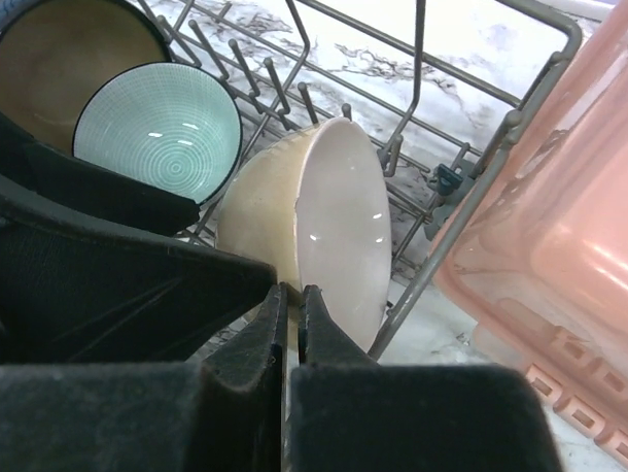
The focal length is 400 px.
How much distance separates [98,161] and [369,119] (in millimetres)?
201

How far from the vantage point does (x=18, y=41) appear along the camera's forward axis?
219 mm

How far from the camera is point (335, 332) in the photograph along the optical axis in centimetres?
9.7

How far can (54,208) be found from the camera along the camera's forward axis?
0.322 ft

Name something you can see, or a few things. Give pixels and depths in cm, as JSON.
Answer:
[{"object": "dark blue bowl", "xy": [68, 54], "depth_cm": 25.1}, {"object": "ringed teal bowl", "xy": [161, 131], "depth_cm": 30.3}]

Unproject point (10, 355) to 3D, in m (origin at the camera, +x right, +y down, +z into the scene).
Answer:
(-0.077, 0.030, 0.101)

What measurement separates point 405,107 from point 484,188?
0.196 metres

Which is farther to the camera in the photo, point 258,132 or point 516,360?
point 258,132

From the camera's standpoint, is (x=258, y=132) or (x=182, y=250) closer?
(x=182, y=250)

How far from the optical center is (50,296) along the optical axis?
104 mm

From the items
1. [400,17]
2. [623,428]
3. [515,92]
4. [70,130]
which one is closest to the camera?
[623,428]

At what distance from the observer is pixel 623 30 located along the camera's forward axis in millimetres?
172

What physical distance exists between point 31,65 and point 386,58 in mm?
243

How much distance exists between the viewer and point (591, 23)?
0.954 feet

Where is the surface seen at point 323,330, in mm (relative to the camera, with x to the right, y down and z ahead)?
(2, 23, 98)

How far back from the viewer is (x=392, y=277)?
301 millimetres

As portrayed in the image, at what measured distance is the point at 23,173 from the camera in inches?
6.74

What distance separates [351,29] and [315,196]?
0.671 ft
